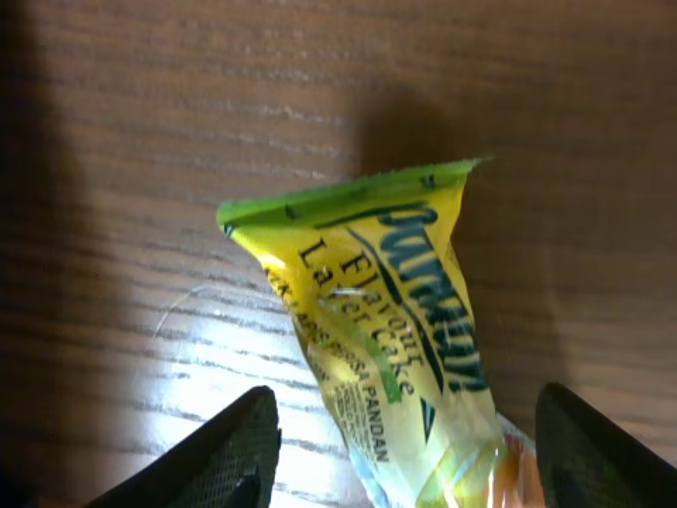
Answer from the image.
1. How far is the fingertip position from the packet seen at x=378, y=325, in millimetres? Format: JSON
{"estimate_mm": 23}
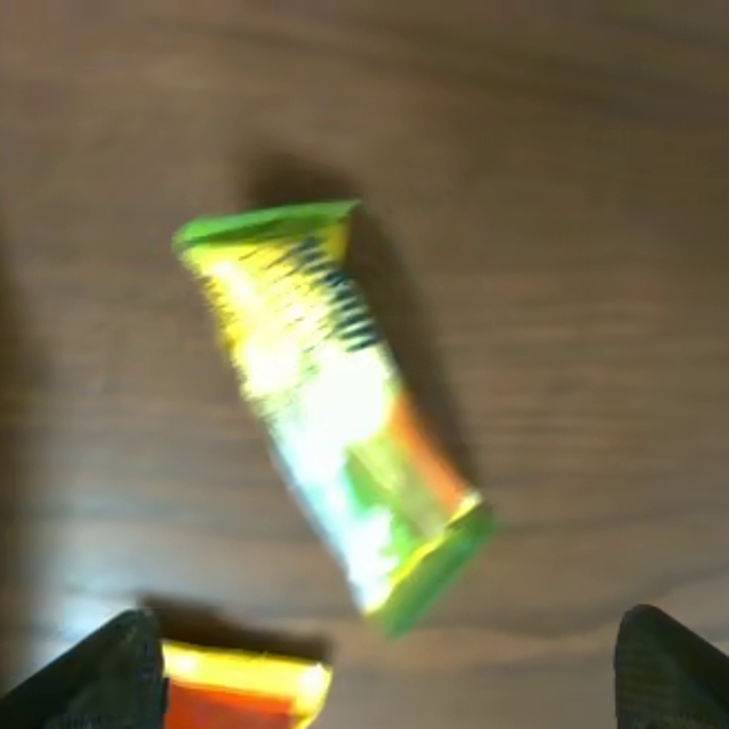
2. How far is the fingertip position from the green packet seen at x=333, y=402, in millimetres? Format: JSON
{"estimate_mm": 101}
